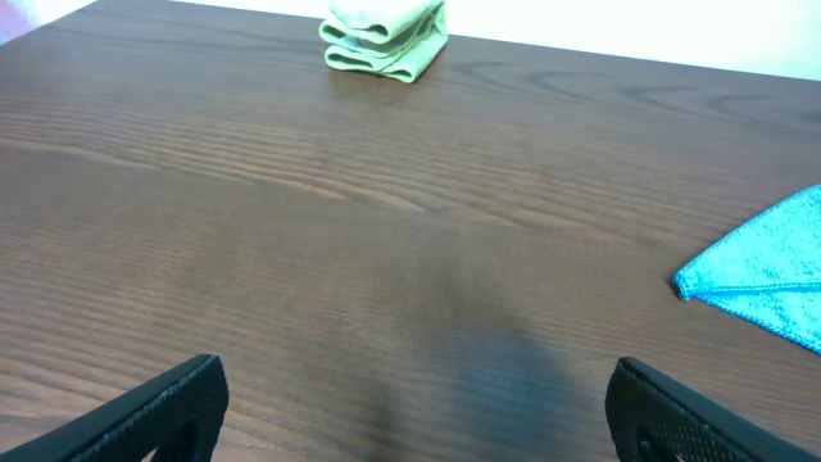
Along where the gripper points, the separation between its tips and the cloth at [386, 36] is 402 mm.
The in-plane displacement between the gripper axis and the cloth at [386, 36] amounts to 28 mm to the left and 64 mm up.
